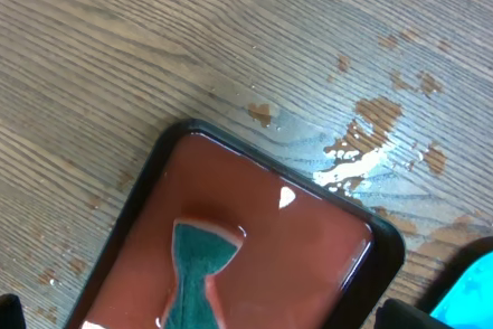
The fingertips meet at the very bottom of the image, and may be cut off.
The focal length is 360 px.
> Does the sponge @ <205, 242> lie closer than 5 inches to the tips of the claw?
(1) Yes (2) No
2
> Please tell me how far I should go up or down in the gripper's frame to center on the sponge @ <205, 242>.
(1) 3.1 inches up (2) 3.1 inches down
2
